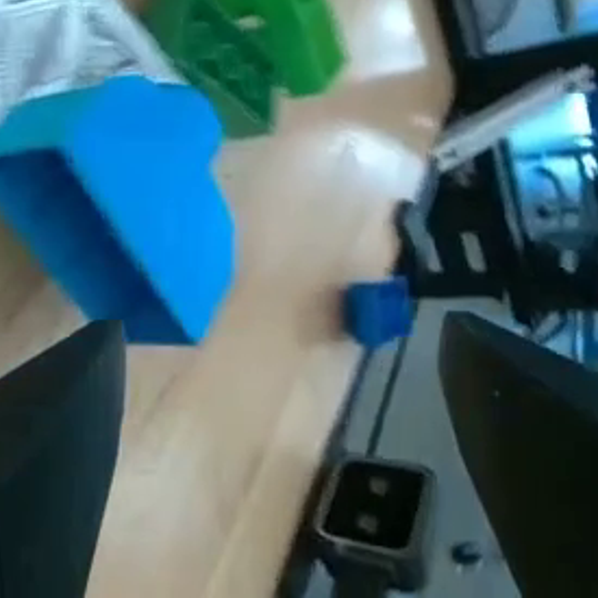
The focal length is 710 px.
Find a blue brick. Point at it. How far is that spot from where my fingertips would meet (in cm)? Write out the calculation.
Where the fingertips would meet: at (279, 337), depth: about 11.0 cm
Blue brick: at (116, 212), depth: about 14.9 cm
Forward = object depth - fingertip depth = 14.9 - 11.0 = 3.9 cm
Right of the fingertips: about -3.1 cm
Down from the fingertips: about -1.9 cm
Total distance = sqrt(forward^2 + right^2 + down^2) = sqrt(3.9^2 + (-3.1)^2 + (-1.9)^2) = 5.3 cm
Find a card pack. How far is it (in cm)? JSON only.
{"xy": [18, 29], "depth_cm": 17.4}
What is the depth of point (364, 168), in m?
0.413
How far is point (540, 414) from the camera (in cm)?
7.8
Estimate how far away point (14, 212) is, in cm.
16.2
